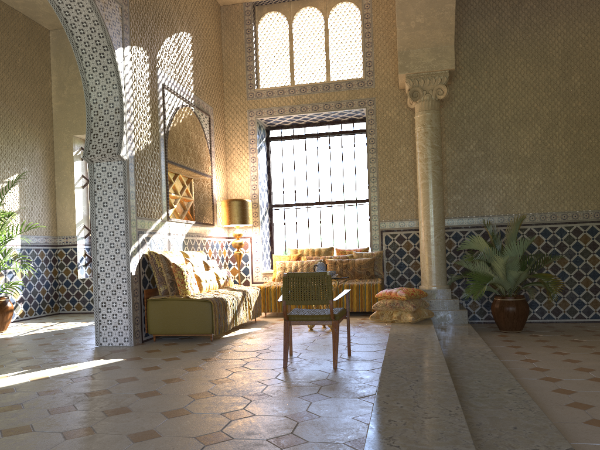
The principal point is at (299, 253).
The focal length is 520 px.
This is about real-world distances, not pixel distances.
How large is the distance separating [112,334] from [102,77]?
4.28 m

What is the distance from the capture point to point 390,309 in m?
10.4

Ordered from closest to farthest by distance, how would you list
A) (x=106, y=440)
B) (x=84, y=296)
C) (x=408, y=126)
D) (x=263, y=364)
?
(x=106, y=440), (x=263, y=364), (x=408, y=126), (x=84, y=296)

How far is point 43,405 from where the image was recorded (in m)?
5.27

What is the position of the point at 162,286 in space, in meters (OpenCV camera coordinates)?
(-2.43, 0.57, 9.19)

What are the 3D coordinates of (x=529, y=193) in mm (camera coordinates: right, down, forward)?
(5333, -1412, 12029)

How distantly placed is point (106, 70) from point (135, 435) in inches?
255

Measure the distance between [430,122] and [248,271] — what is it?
5745mm

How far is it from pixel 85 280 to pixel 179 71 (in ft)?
22.0

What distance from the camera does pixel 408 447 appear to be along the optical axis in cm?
378

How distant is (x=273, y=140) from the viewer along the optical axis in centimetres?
1431

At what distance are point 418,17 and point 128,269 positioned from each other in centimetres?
790

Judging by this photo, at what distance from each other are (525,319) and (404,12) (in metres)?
6.91

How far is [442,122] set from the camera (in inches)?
489

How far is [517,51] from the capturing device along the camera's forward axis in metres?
12.1

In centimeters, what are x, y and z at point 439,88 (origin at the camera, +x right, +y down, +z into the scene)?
(309, -367, 1151)

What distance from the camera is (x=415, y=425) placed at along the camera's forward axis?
427 cm

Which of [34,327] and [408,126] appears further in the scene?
[408,126]

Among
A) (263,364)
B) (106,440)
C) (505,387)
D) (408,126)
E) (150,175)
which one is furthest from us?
(408,126)

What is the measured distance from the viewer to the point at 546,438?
4351mm

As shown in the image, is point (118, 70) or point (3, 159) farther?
point (3, 159)

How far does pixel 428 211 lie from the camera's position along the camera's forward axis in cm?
1161

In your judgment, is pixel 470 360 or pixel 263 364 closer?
pixel 263 364
